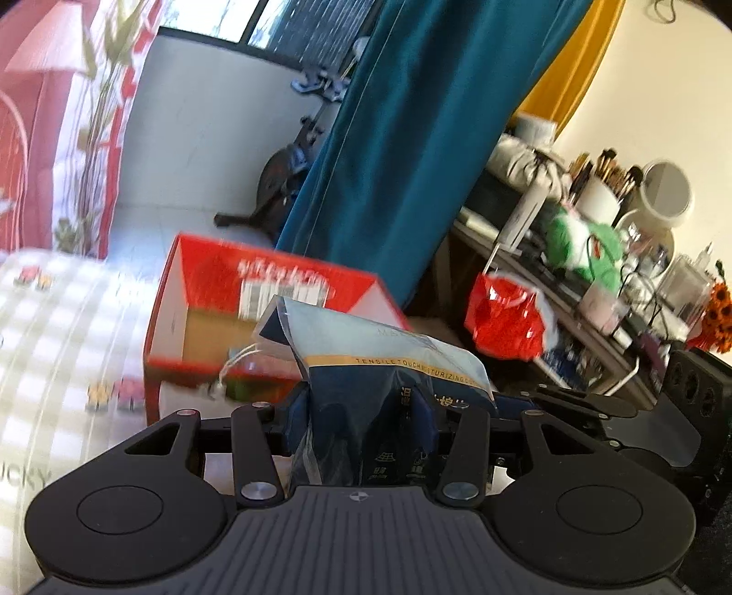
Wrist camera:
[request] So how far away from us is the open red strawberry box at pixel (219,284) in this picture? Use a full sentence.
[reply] The open red strawberry box at pixel (219,284) is at a depth of 44.5 cm.
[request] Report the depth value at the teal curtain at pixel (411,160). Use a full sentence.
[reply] The camera sees the teal curtain at pixel (411,160) at a depth of 52.5 cm.
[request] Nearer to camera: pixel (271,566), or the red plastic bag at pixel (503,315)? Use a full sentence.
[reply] Of pixel (271,566) and the red plastic bag at pixel (503,315), nearest the camera position is pixel (271,566).
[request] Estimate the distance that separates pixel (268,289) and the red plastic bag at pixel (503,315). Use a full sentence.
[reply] The real-world distance between pixel (268,289) and the red plastic bag at pixel (503,315) is approximately 37.3 cm.
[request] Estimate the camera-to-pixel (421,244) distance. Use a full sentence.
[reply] The camera is separated from pixel (421,244) by 62.3 cm.
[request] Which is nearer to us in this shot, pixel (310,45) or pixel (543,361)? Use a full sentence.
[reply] Between pixel (310,45) and pixel (543,361), the one more in the foreground is pixel (543,361).
